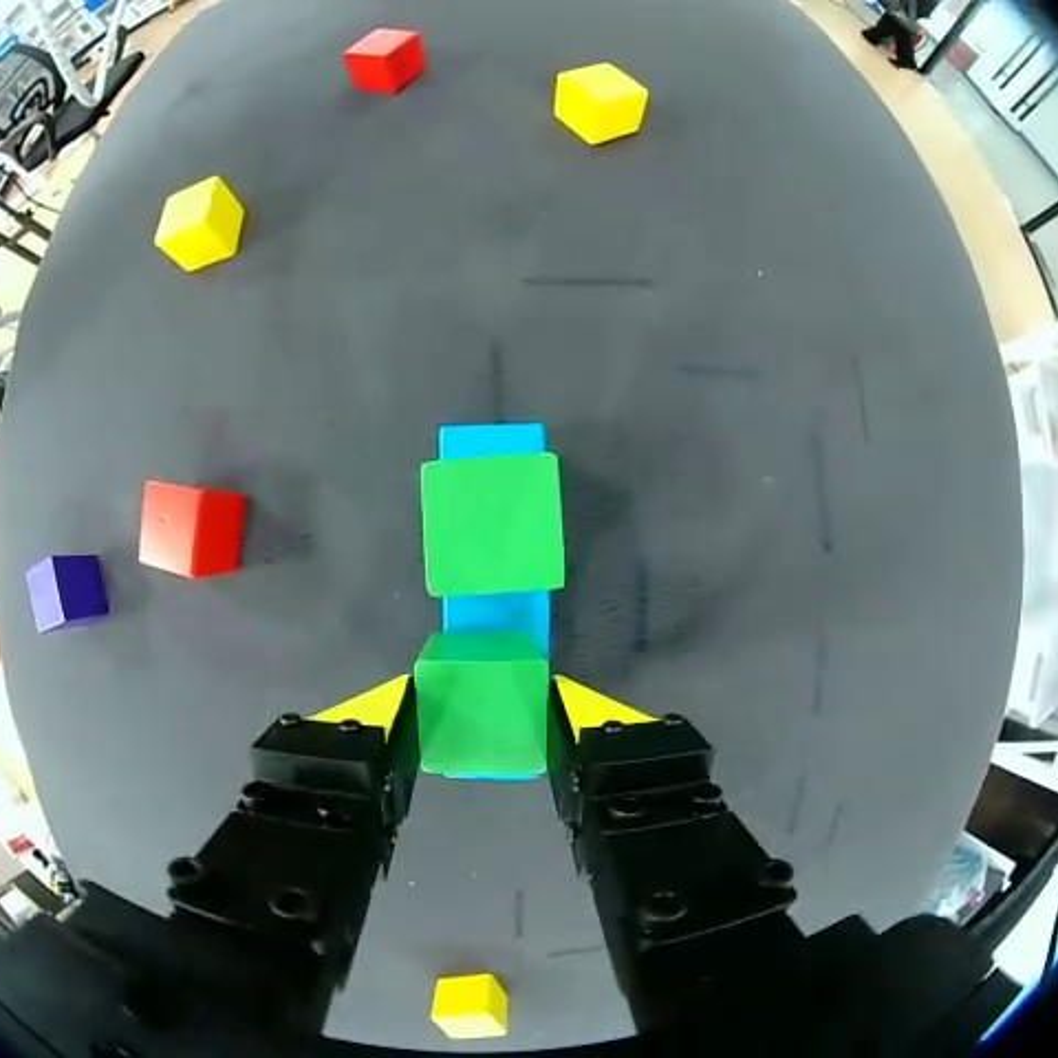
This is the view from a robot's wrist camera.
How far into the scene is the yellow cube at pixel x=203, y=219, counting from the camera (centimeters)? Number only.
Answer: 13.7
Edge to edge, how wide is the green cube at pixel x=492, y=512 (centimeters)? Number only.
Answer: 2.9
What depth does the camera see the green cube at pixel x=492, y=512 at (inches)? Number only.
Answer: 3.9
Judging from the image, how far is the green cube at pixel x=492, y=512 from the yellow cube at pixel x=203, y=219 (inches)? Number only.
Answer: 7.1
